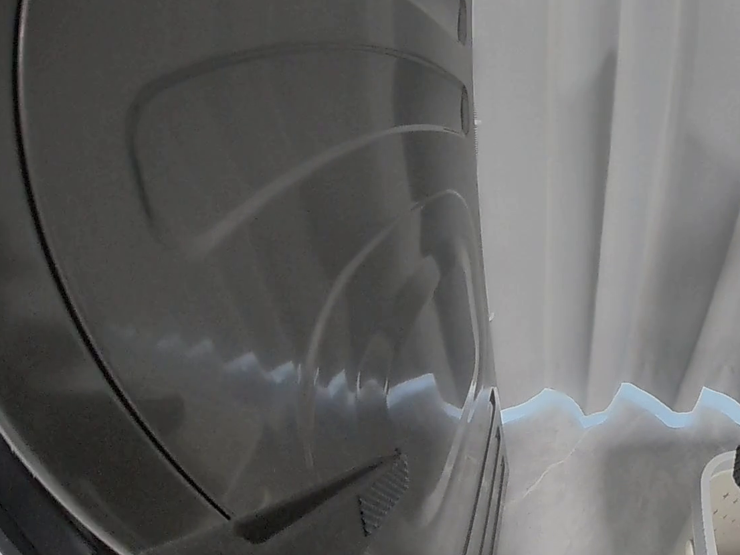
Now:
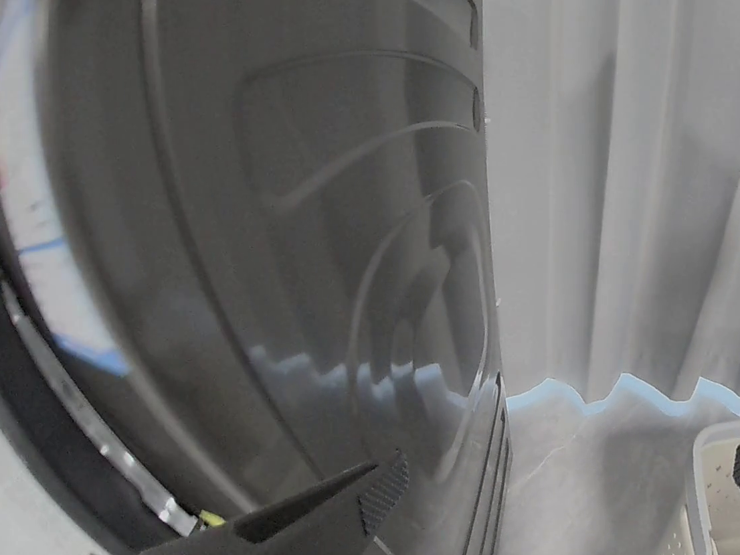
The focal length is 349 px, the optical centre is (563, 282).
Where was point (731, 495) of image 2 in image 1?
[738, 518]
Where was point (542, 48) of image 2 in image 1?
[539, 45]
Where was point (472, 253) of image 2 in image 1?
[461, 266]
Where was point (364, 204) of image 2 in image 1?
[319, 225]
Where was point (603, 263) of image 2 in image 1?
[603, 271]
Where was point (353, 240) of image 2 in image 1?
[305, 270]
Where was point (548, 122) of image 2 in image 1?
[546, 123]
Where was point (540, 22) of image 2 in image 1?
[537, 17]
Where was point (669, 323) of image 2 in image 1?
[672, 332]
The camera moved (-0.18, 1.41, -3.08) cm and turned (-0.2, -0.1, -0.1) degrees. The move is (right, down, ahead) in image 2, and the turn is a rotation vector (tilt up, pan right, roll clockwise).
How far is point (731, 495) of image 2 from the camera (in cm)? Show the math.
Same point in image 1: (738, 518)
Lens distortion: too large to triangulate
Depth ~ 41.5 cm
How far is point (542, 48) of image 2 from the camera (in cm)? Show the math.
Same point in image 1: (539, 45)
Lens distortion: too large to triangulate
Depth ~ 51.1 cm
